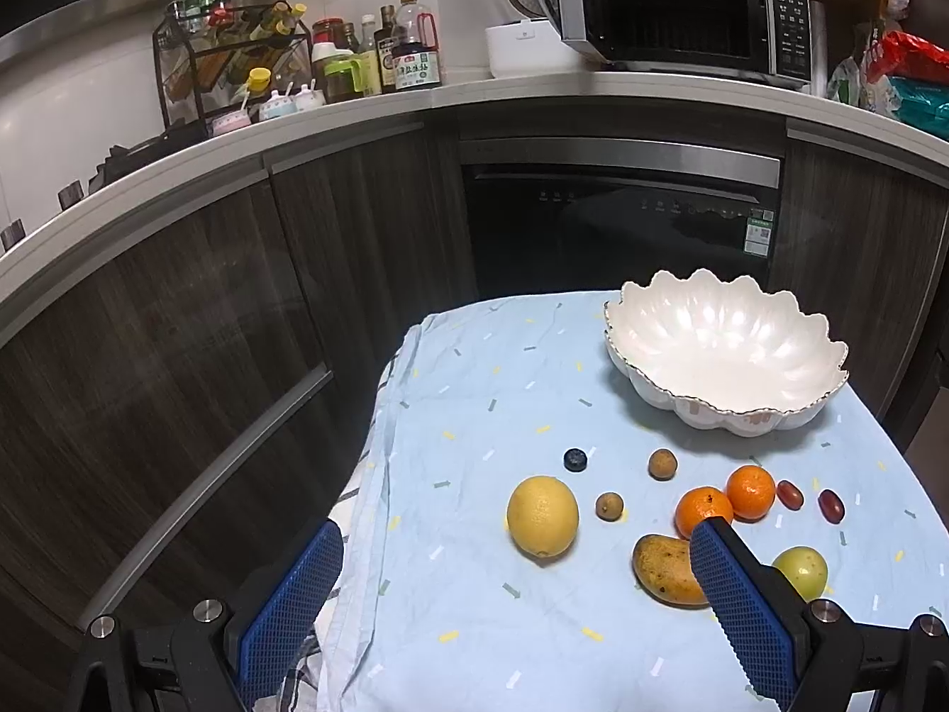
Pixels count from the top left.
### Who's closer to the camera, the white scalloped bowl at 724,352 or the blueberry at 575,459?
blueberry

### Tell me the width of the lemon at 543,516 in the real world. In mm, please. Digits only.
52

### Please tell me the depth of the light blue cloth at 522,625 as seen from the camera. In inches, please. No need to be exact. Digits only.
11

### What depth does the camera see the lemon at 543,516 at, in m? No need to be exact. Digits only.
0.30

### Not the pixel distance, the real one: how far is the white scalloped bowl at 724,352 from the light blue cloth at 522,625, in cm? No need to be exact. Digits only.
40

